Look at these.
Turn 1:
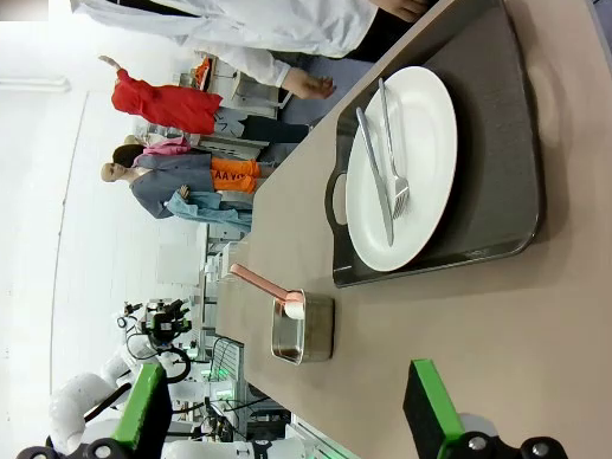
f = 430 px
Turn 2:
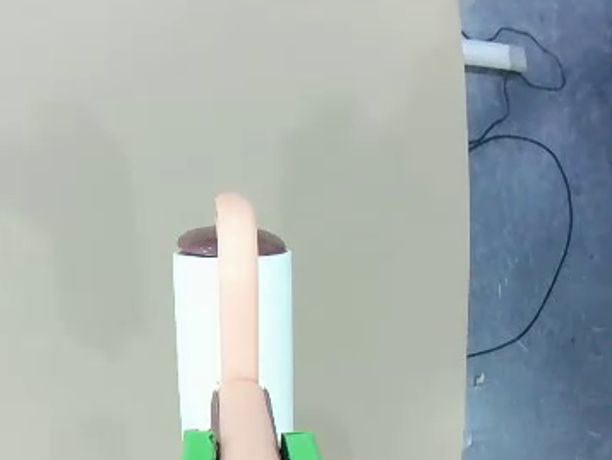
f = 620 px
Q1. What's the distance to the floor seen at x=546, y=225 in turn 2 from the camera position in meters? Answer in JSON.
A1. {"answer_m": 1.36}

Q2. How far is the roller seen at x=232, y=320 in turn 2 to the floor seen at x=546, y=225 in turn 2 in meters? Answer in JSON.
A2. {"answer_m": 1.30}

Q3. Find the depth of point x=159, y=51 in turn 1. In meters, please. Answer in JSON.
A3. {"answer_m": 4.50}

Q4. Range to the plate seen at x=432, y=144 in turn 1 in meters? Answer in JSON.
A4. {"answer_m": 0.47}

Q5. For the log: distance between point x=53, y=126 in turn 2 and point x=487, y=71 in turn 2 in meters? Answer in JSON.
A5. {"answer_m": 1.19}

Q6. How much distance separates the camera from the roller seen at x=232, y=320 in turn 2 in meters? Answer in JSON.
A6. {"answer_m": 0.19}

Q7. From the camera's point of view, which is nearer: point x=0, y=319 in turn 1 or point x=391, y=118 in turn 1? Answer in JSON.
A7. {"answer": "point x=391, y=118 in turn 1"}

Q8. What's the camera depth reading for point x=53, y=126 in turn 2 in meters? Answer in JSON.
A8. {"answer_m": 0.38}

